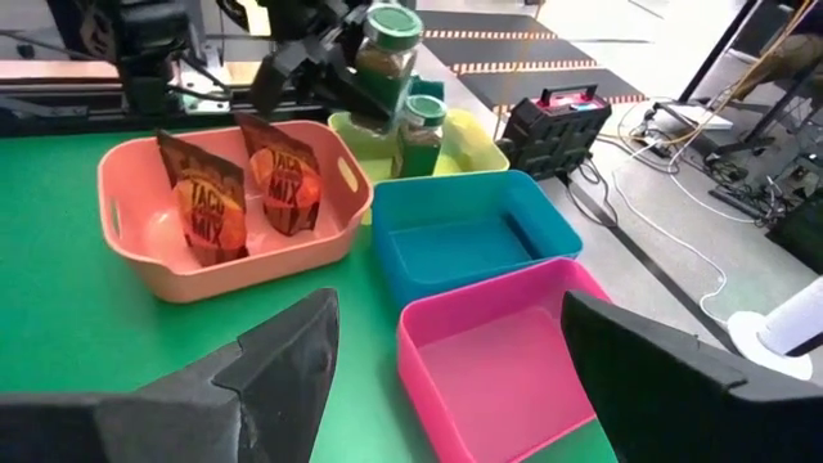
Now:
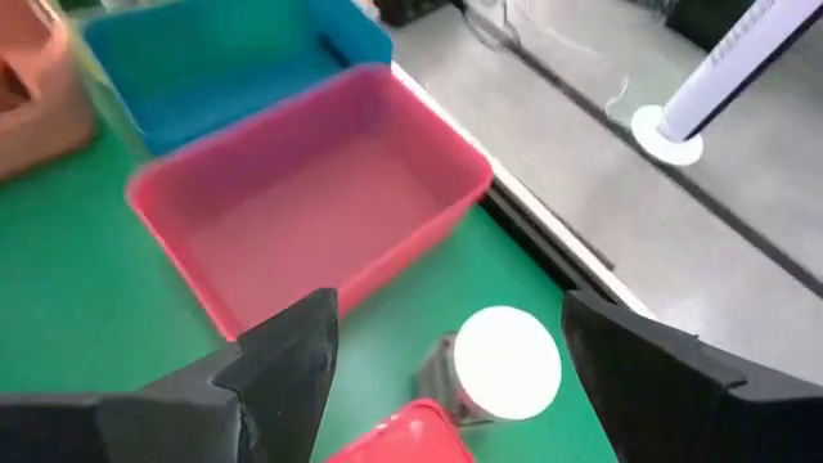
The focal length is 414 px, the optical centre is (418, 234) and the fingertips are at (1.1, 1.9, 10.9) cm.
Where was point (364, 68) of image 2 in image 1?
[562, 257]
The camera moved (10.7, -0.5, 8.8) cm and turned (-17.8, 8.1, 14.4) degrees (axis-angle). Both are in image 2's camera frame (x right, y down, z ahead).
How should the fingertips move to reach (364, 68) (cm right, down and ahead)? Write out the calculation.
Same point in image 1: (562, 257)
Lens distortion: small
Corrected for the turn = (562, 257) rotated by (17.8, -8.1, -14.4) degrees = (489, 99)
Parallax in x = 489 − 364 = 125 px
Pixels from centre = 489 − 418 = 71 px
Depth = (focal length × move right − pixels from centre × move ahead) ÷ parallax = (414 × 10.7 − 71 × 8.8) ÷ 125 = (4429.8 − 624.8) ÷ 125 = 3805 ÷ 125 = 30.4 cm
Right of the camera = (x − centre x) × depth ÷ focal length = (364 − 418) × 30.4 ÷ 414 = -4.0 cm
Down from the camera = (y − centre y) × depth ÷ focal length = (68 − 234) × 30.4 ÷ 414 = -12.2 cm
Offset = (right, down, depth) − fingertips = (-4.0, -12.2, 30.4) − (1.1, 1.9, 10.9) = (-5.1, -14.1, 19.5) cm
Would closing now pinch that exact spot? no
